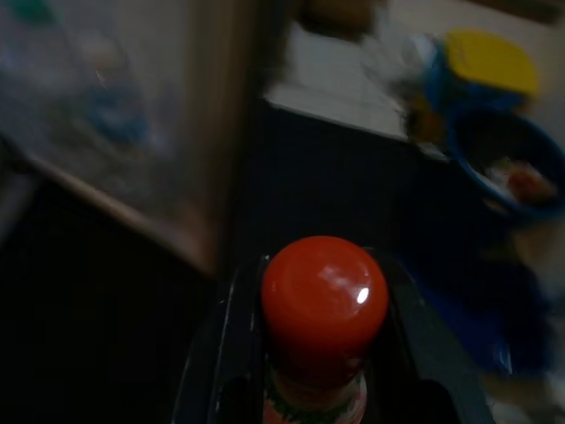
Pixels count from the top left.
<question>What is the distance between the camera and point <485, 63>, in millimetres? Number only.</question>
<answer>870</answer>
<question>how far away is point <325, 385> from the camera in this shot
[millimetres] Number only.</question>
<answer>82</answer>
<question>Give me the depth of the red-capped bottle @ <324, 306>. [millimetres] Number only.</question>
<answer>70</answer>
<question>how far away is point <288, 112> from the camera in this shot
[millimetres] Number only.</question>
<answer>994</answer>
<question>From the camera, how far is point <291, 330>, in millimetres? Number only.</question>
<answer>70</answer>
<question>Estimate the camera's range to point <128, 142>. [millimetres] Number only.</question>
<answer>403</answer>
<question>Which one is farther, camera-wise: point <331, 377> or point <382, 97>?</question>
<answer>point <382, 97></answer>
